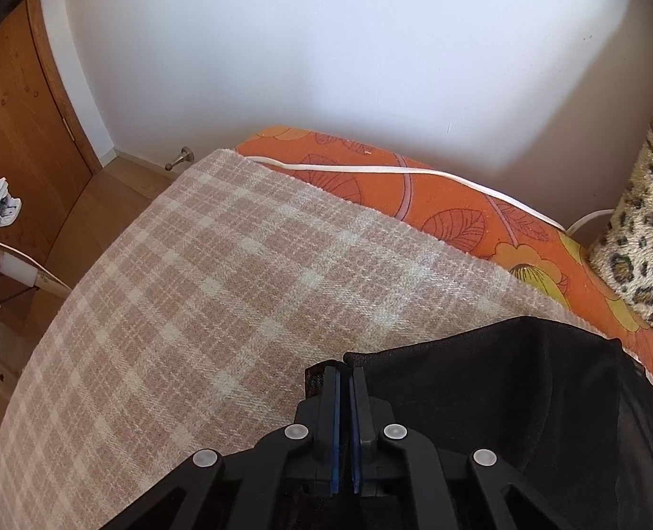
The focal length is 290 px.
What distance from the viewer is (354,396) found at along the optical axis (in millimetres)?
92

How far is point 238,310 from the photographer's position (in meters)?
0.161

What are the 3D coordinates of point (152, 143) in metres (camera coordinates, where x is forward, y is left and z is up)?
(0.756, 0.548, 0.402)

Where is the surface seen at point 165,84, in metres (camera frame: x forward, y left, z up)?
(0.505, 0.370, 0.427)

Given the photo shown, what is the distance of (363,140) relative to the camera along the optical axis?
0.371m

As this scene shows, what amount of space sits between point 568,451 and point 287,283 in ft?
0.620

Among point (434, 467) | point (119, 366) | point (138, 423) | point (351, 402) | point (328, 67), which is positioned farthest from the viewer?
point (328, 67)

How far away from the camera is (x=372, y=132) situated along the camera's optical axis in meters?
0.353

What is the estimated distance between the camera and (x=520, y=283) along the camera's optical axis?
16.0 centimetres

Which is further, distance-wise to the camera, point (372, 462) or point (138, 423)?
point (138, 423)

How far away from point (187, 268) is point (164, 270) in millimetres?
20

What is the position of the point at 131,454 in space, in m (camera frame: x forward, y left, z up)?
(0.110, 0.111, -0.100)

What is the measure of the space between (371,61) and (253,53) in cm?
19.1

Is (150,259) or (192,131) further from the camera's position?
(192,131)

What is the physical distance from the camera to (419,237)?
0.185 m

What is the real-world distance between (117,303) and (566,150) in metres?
0.423

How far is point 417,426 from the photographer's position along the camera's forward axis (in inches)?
4.38

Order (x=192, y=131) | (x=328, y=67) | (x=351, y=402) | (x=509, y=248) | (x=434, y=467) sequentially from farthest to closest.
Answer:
(x=192, y=131) → (x=328, y=67) → (x=509, y=248) → (x=351, y=402) → (x=434, y=467)

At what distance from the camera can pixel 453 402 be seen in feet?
0.380

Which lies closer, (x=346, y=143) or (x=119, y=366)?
(x=119, y=366)

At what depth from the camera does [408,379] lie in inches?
4.93

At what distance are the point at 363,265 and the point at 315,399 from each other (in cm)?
9.7

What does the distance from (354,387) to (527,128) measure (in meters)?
0.301
